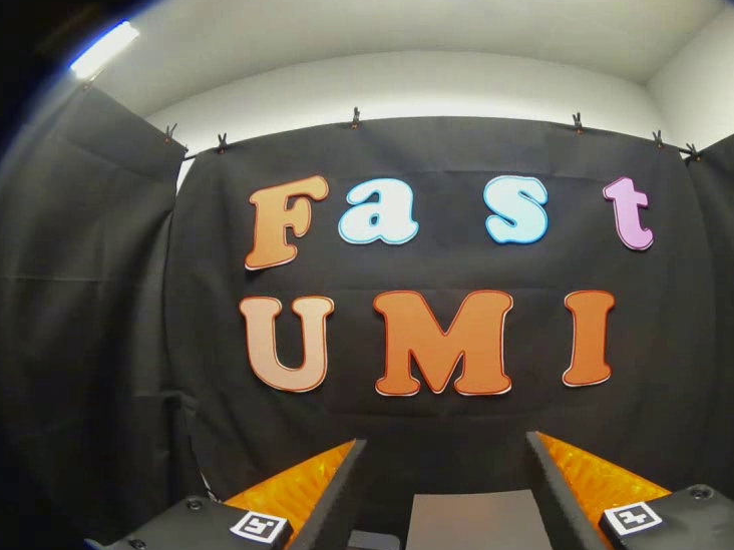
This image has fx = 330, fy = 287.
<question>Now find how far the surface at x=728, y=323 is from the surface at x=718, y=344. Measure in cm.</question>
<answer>10 cm</answer>
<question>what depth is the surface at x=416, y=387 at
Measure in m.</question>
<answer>0.86 m</answer>
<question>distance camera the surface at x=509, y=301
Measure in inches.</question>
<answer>34 in</answer>
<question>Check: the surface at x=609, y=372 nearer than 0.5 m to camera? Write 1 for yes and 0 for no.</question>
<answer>0</answer>
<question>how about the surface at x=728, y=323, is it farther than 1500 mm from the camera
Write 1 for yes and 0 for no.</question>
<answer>0</answer>
